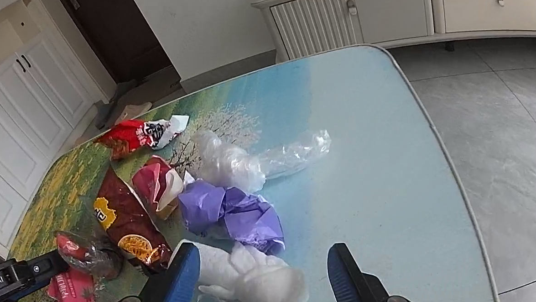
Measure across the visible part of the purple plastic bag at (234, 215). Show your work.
Actual size ≈ 6.0 cm
Opposite edges: (178, 200), (282, 229)
Size in pixels = √((282 - 178)² + (229 - 200)²) = 108 px
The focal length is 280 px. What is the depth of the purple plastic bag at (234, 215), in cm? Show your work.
Depth = focal length · actual size / size in pixels = 280 · 6.0 / 108 = 15.6 cm
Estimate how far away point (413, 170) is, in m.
0.154
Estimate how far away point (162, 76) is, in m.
1.923
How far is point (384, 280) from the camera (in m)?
0.123
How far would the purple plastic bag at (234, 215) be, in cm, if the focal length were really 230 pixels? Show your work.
Depth = focal length · actual size / size in pixels = 230 · 6.0 / 108 = 12.8 cm
